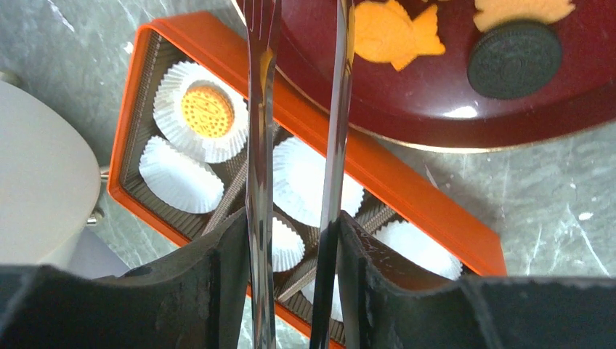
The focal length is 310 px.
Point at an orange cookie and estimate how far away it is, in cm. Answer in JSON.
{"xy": [206, 105], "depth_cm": 27.0}
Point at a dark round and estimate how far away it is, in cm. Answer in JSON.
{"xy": [516, 56], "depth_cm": 17.1}
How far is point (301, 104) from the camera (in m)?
0.224
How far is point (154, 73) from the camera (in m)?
0.239
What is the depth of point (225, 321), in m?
0.101
